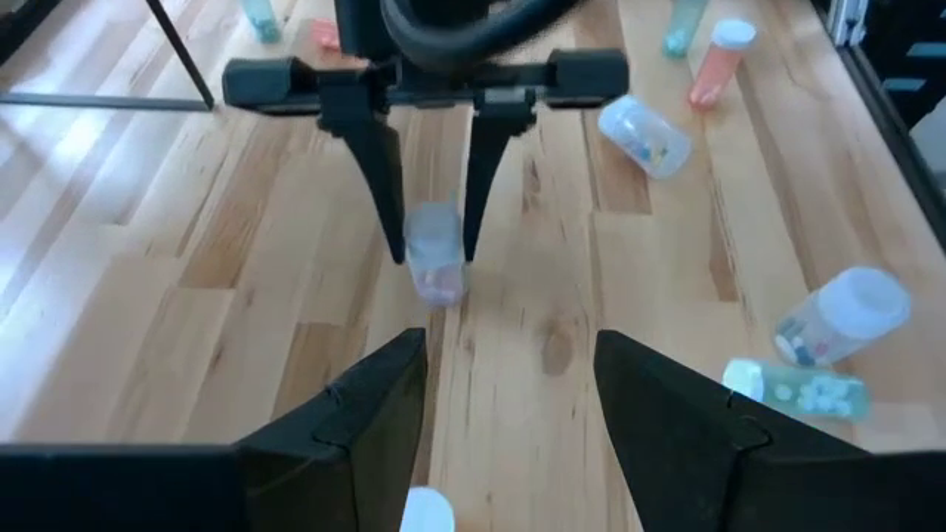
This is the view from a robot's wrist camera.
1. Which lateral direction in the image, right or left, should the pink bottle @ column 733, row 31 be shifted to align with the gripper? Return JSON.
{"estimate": "left"}
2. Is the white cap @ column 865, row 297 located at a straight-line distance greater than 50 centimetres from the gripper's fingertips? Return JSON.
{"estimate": false}
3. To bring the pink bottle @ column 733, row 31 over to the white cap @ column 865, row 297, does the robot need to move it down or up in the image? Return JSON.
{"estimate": "down"}
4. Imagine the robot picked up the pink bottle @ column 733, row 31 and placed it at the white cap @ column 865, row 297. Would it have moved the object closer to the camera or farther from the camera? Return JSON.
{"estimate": "closer"}
